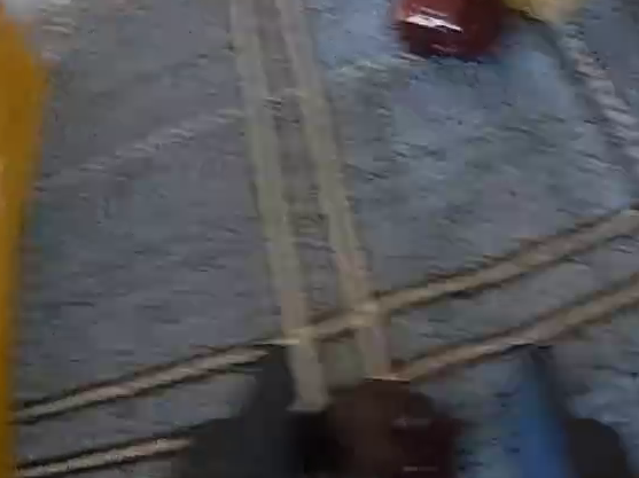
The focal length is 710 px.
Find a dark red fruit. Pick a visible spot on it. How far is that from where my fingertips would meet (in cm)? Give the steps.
Where the fingertips would meet: pixel (404, 365), depth ≈ 13.1 cm
Dark red fruit: pixel (451, 12), depth ≈ 16.8 cm
Forward = object depth − fingertip depth = 16.8 − 13.1 = 3.7 cm
Right of the fingertips ≈ 1.1 cm
Down from the fingertips ≈ -7.6 cm
Straight-line distance = √(forward² + right² + down²) = √(3.7² + 1.1² + (-7.6)²) = 8.5 cm
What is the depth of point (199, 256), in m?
0.161
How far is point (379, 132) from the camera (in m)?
0.171
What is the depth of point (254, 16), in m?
0.206
